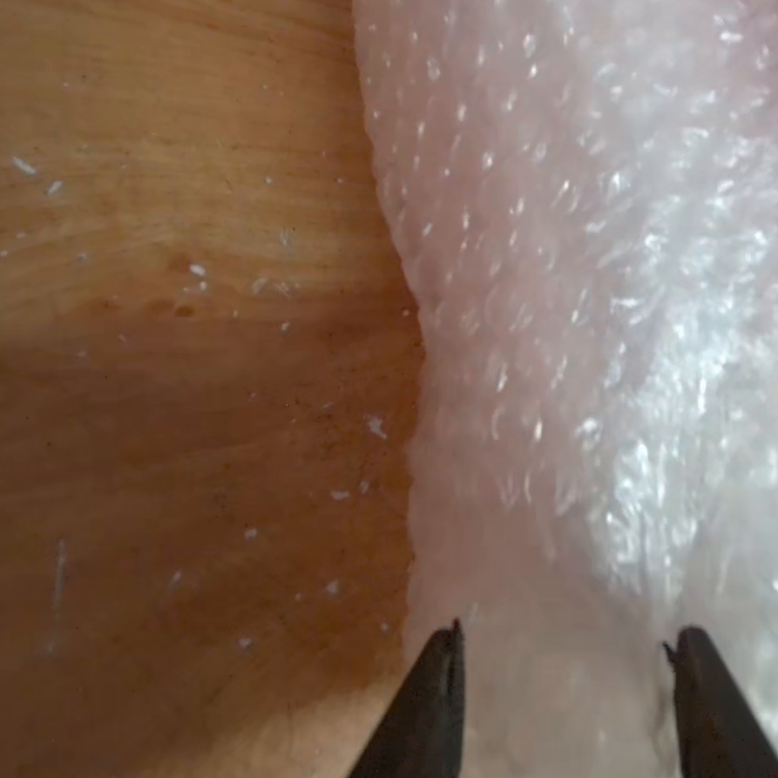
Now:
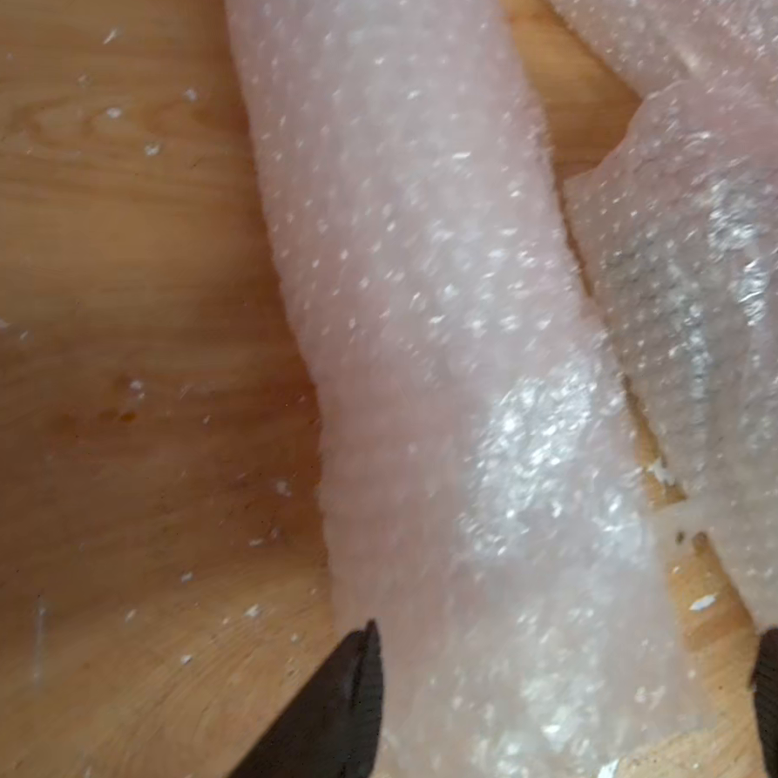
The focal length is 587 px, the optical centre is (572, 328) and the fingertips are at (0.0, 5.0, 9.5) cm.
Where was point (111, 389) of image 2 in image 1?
[166, 273]
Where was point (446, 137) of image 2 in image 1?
out of view
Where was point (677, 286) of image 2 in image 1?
out of view
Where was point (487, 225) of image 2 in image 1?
[681, 79]
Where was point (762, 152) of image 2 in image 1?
out of view
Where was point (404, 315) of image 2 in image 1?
[546, 215]
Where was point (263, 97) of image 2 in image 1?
out of view
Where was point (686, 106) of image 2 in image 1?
out of view
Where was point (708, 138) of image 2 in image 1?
out of view
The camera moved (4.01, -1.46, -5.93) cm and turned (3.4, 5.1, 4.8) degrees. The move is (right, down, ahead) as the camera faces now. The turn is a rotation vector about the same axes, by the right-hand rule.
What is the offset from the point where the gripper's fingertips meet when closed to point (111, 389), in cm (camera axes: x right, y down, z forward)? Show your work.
In image 1: (166, 273)
Lens distortion: small, but non-square pixels can throw off triangulation
Estimated depth ≈ 19.2 cm
Right of the camera = (x - centre x) * depth / focal length = (111 - 572) * 19.2 / 587 = -15.1 cm
Down from the camera = (y - centre y) * depth / focal length = (389 - 328) * 19.2 / 587 = 2.0 cm
Offset = (right, down, depth) - fingertips = (-15.1, 2.0, 19.2) - (0.0, 5.0, 9.5) = (-15.1, -3.0, 9.7) cm
Between the fingers? no
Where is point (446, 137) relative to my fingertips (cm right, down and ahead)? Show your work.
In image 1: out of view, so can't triangulate
Estimated depth ≈ 18.9 cm
Right of the camera ≈ -4.1 cm
Down from the camera ≈ -5.8 cm
Offset = (right, down, depth) - fingertips = (-4.1, -5.8, 18.9) - (0.0, 5.0, 9.5) = (-4.1, -10.8, 9.4) cm
Between the fingers? no
